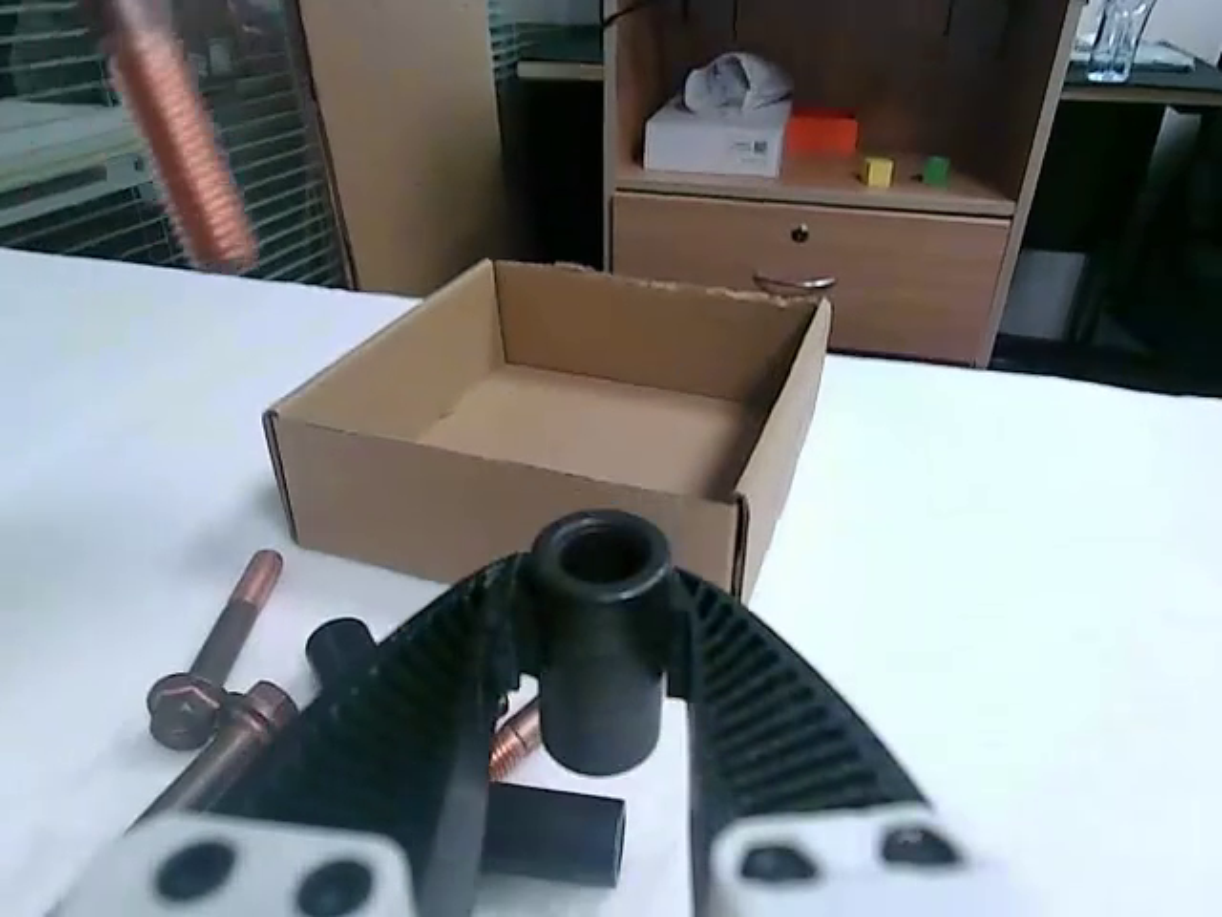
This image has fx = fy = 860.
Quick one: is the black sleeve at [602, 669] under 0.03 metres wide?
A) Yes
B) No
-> A) Yes
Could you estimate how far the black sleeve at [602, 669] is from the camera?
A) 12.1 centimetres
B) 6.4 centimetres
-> A) 12.1 centimetres
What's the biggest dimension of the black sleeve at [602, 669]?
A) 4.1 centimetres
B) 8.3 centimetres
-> A) 4.1 centimetres
